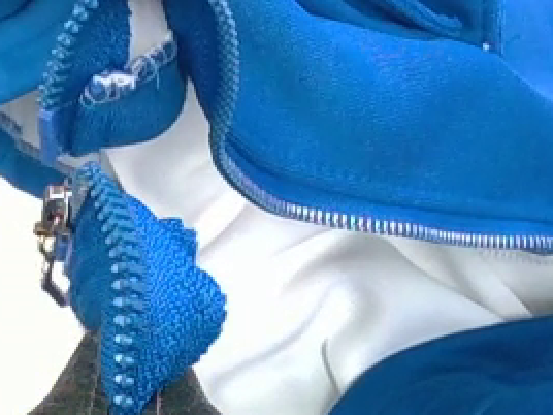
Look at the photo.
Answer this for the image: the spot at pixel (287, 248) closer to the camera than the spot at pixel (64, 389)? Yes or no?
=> No
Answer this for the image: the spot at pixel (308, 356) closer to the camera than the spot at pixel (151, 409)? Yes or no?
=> No
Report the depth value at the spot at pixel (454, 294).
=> 39.0 cm
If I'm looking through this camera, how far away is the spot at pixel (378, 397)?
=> 36.5 cm
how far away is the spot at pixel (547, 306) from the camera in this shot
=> 37.8 cm
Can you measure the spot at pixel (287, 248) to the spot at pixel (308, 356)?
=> 5.4 cm
